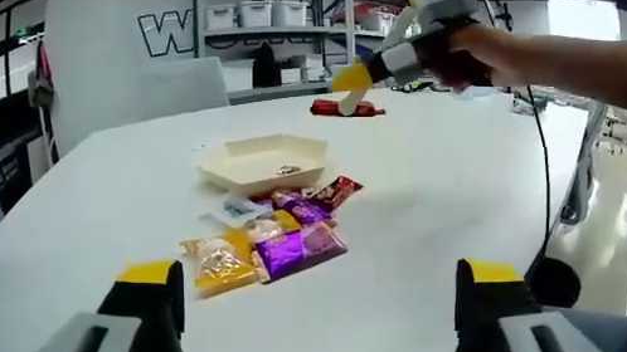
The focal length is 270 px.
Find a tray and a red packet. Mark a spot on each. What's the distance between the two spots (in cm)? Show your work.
Tray: at (262, 159), depth ~ 47.3 cm
Red packet: at (326, 108), depth ~ 29.4 cm
Gap in the image plane ~ 12.7 cm
Depth gap = 47.3 - 29.4 = 17.9 cm
Distance = sqrt(gap in the image plane**2 + depth gap**2) = sqrt(12.7**2 + 17.9**2) = 21.9 cm
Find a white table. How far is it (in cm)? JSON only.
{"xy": [412, 209], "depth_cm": 30.4}
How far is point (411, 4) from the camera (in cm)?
24.2
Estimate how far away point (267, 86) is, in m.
2.589
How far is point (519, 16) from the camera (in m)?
3.743
